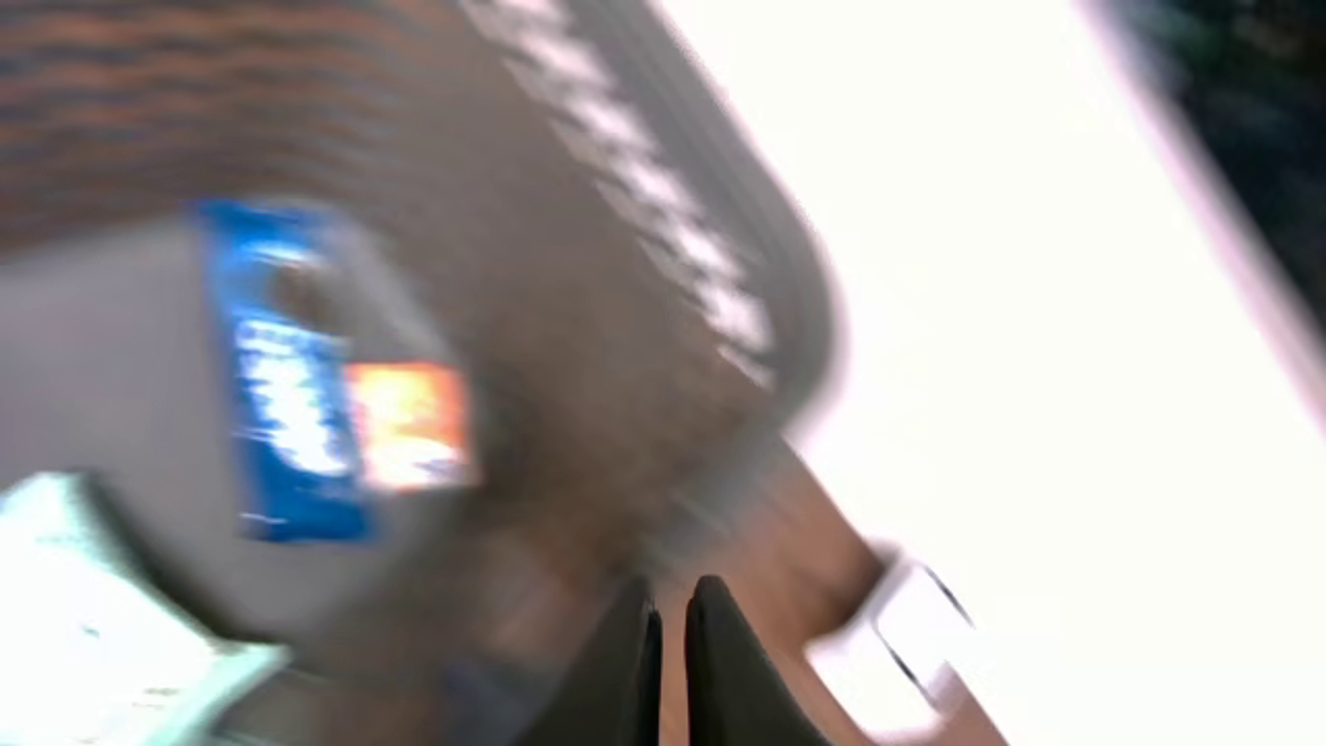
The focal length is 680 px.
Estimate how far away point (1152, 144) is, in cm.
41.2
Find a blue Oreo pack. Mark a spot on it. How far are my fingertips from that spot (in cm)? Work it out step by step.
Where the fingertips would meet: at (660, 612), depth ≈ 9.5 cm
Blue Oreo pack: at (270, 268), depth ≈ 36.6 cm
Ahead = object depth - fingertip depth = 36.6 - 9.5 = 27.1 cm
Right of the fingertips ≈ -21.7 cm
Down from the fingertips ≈ -9.2 cm
Total distance = sqrt(ahead^2 + right^2 + down^2) = sqrt(27.1^2 + (-21.7)^2 + (-9.2)^2) = 35.9 cm
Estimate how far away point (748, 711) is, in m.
0.059
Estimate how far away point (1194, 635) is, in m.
0.533
